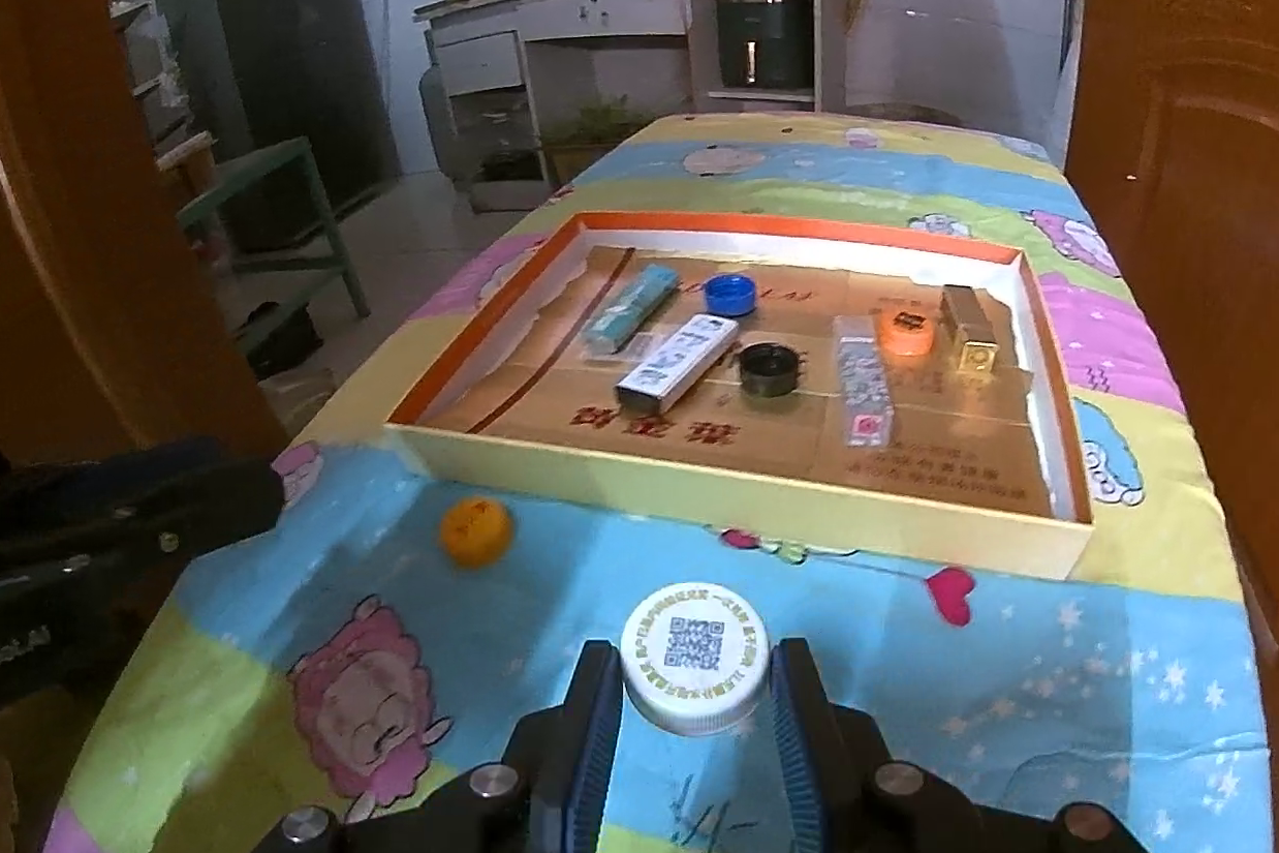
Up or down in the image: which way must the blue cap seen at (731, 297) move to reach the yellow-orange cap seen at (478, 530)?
down
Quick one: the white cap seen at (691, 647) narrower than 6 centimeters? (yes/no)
yes
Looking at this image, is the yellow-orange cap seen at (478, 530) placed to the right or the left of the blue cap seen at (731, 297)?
left
